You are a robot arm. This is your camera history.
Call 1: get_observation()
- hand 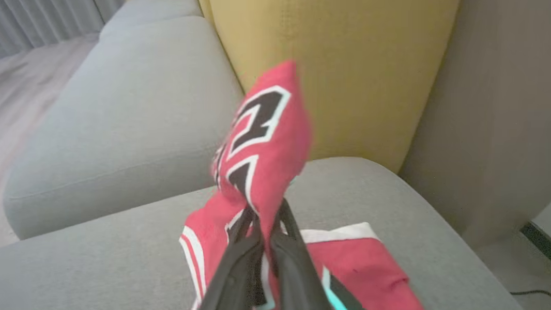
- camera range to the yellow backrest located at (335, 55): 38.9 centimeters.
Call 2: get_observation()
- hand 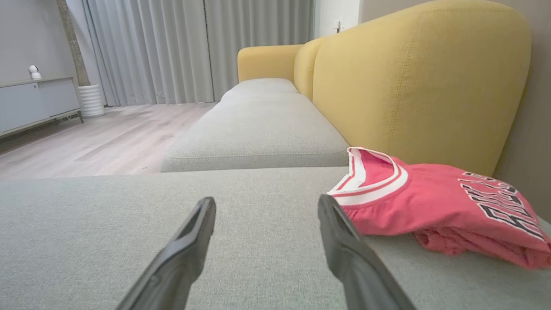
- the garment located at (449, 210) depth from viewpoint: 23.5 centimeters.
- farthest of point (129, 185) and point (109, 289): Point (129, 185).
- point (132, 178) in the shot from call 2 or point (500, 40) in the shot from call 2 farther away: Point (500, 40) in the shot from call 2.
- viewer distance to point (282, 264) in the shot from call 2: 24.3 centimeters.
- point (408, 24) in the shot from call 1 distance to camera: 38.8 centimeters.
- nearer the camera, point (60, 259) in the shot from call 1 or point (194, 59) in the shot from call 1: Point (60, 259) in the shot from call 1.
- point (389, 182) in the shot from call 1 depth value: 37.0 centimeters.
